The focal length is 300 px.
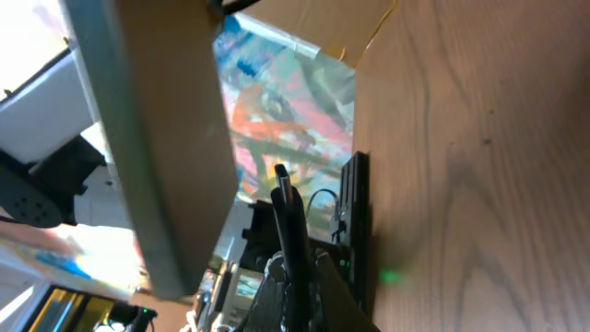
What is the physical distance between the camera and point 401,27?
23.06 inches

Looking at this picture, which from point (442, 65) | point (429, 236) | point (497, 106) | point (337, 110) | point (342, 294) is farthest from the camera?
point (337, 110)

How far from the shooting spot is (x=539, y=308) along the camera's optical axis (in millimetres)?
195

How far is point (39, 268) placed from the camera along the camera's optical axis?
143.58 inches

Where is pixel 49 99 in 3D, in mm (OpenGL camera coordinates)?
(-214, 57, -260)

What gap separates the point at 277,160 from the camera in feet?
4.019

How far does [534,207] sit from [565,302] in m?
0.065

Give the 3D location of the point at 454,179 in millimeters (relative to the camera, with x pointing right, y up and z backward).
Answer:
(168, -16, -309)

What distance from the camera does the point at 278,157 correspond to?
120.7 cm

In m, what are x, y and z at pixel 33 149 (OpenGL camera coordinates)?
(-0.264, 0.015, -0.303)

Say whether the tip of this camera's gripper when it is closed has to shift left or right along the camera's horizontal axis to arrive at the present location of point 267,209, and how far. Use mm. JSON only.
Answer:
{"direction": "left", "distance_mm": 32}

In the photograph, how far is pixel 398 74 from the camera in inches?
20.59

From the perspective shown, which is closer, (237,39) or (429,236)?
(429,236)

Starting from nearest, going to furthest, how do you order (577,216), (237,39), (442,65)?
(577,216) → (442,65) → (237,39)

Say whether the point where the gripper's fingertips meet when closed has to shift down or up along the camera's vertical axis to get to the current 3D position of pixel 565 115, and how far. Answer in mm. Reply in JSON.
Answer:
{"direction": "up", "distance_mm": 71}

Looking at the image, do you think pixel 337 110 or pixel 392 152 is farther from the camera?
pixel 337 110

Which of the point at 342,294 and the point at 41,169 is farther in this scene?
the point at 41,169

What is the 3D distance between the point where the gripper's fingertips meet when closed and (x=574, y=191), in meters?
0.217

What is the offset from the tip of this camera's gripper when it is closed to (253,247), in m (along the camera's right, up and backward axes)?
(-0.047, -0.068, -0.276)

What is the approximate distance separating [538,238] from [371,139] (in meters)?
0.353

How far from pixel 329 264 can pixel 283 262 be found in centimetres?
1.3

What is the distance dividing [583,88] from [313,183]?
110.9cm

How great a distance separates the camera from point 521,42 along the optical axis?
285 millimetres

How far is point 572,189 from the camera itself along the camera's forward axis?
20.0 centimetres

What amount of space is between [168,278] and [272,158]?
1.157 meters

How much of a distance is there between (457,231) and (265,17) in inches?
26.45

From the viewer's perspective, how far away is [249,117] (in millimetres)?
1053
